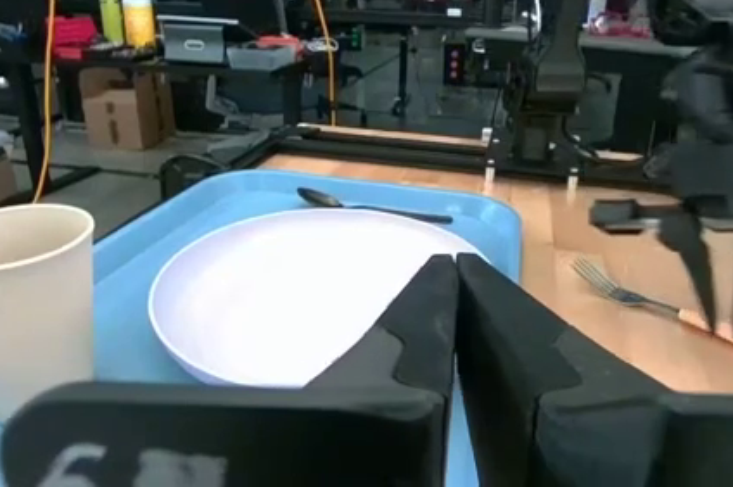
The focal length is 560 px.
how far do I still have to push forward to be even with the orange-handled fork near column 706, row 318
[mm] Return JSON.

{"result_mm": 247}

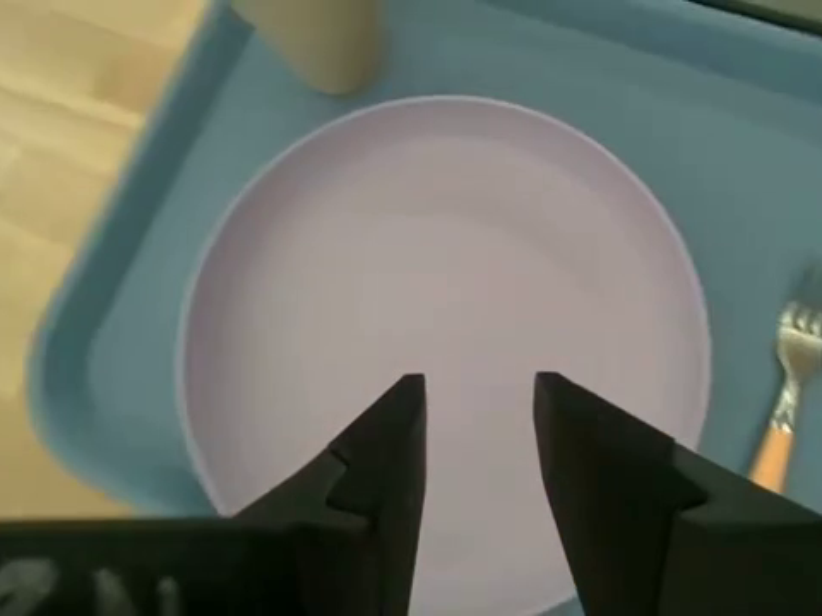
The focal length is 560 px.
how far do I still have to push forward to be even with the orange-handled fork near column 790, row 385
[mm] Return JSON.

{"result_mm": 139}

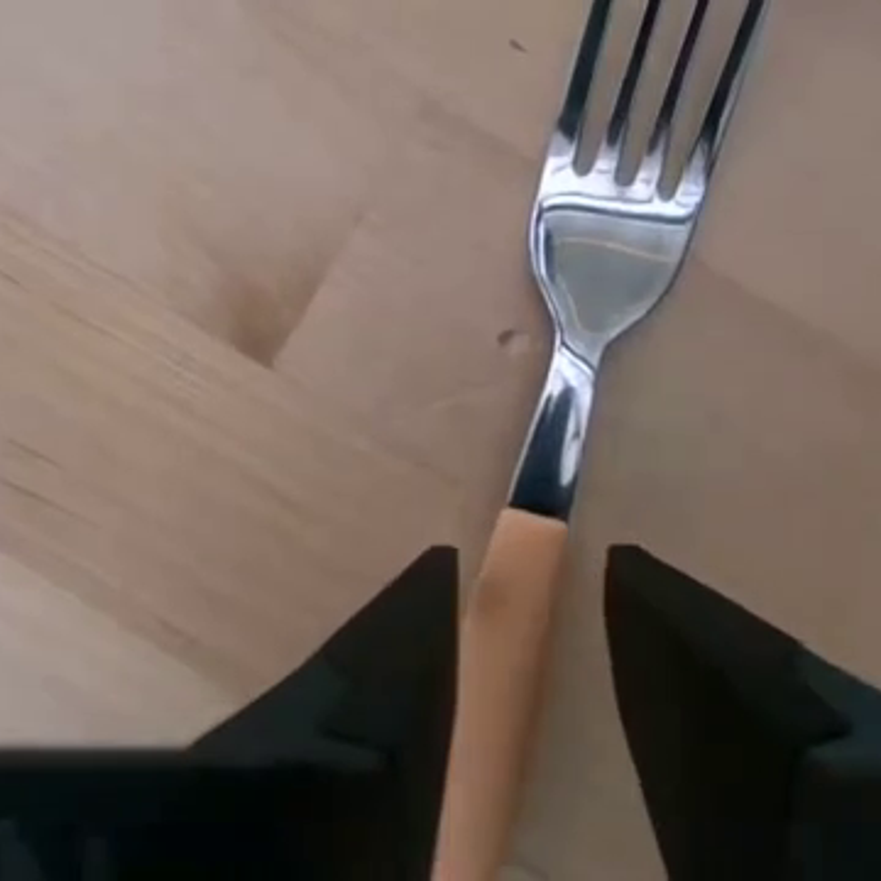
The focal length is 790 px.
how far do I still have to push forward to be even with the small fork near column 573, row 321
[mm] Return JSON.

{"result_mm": 24}

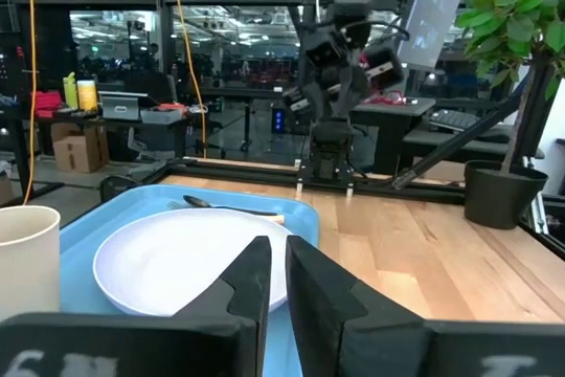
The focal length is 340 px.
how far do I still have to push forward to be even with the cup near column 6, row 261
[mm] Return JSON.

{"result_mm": 144}

